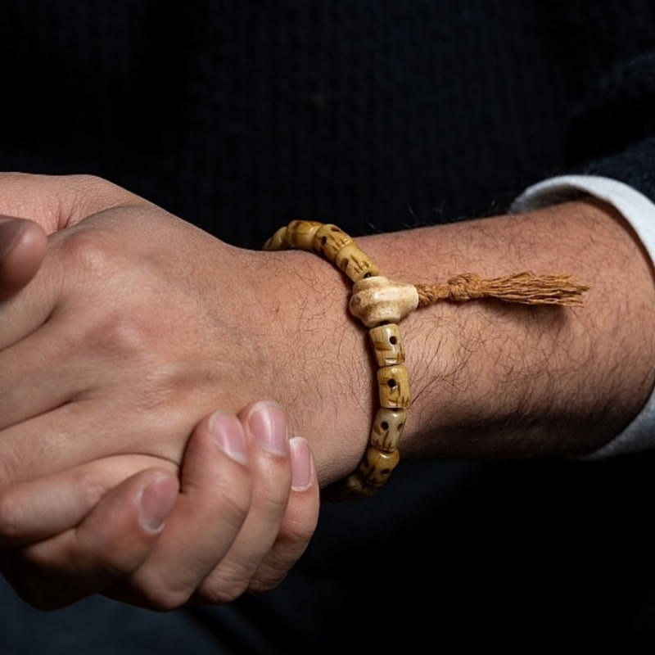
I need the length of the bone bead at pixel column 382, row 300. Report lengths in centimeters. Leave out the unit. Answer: 2
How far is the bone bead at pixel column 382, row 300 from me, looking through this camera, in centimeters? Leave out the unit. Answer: 39
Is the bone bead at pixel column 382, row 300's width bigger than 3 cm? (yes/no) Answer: No
